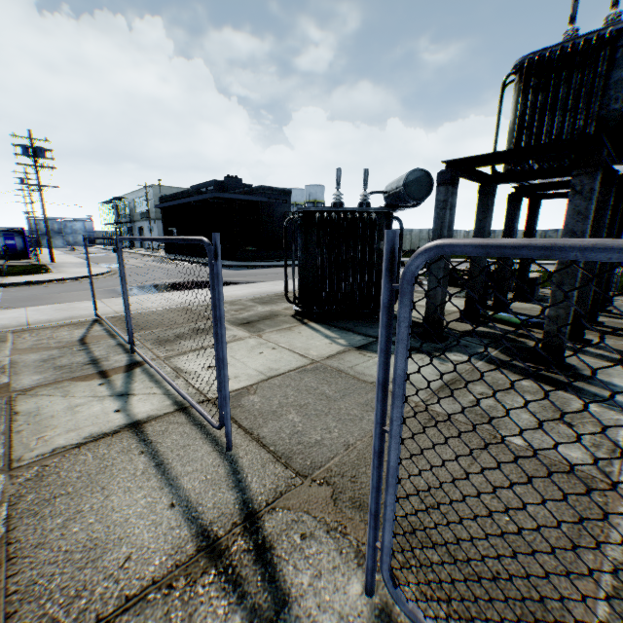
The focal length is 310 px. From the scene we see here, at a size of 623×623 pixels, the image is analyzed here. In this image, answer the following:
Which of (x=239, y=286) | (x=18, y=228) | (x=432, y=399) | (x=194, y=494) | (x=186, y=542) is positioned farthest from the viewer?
(x=18, y=228)

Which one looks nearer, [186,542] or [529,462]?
[186,542]

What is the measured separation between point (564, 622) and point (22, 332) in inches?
386

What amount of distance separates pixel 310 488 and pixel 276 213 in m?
31.9

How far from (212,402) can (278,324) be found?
393cm

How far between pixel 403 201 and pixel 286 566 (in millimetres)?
8218

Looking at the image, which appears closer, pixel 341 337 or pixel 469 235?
pixel 341 337

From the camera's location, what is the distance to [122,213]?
63.4 metres

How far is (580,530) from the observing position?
241 centimetres

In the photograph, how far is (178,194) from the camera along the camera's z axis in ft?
117

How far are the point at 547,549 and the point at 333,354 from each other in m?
4.04

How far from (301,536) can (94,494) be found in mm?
1851

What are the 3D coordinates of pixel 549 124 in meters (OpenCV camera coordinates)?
(5.58, -4.39, 7.30)

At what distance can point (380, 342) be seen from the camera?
1.59 m

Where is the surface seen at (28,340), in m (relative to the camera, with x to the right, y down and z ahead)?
(-6.08, 0.62, 6.70)

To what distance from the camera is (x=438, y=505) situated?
1512 mm

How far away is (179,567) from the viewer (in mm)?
2117

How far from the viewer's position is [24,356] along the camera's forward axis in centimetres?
578

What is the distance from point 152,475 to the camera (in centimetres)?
293

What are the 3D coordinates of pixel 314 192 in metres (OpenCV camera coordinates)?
(0.68, -23.90, 62.44)

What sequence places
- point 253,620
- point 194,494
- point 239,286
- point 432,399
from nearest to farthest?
point 253,620, point 194,494, point 432,399, point 239,286

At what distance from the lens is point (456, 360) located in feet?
18.8

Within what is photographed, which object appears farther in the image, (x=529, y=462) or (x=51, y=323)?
(x=51, y=323)
